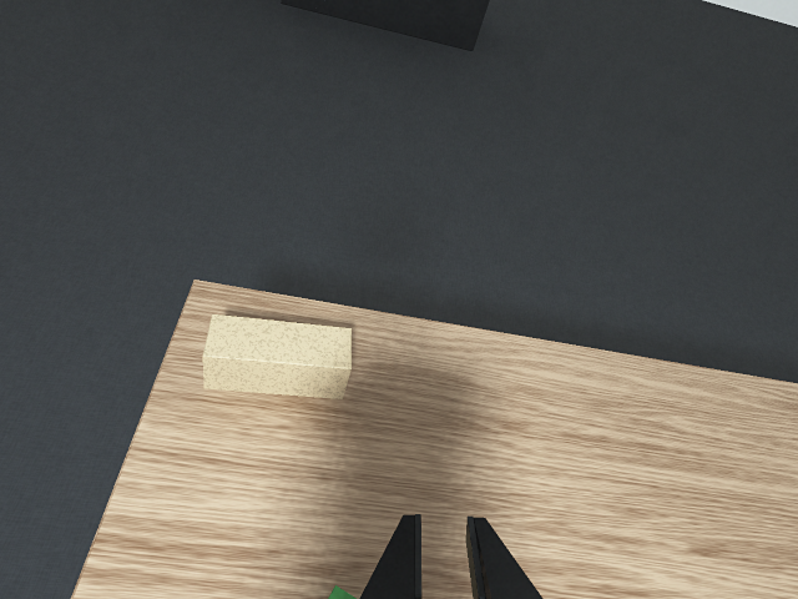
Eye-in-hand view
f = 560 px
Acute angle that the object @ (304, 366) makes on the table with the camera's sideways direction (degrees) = 3
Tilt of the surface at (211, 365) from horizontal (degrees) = 90
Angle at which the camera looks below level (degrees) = 46
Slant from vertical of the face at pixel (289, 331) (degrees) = 90
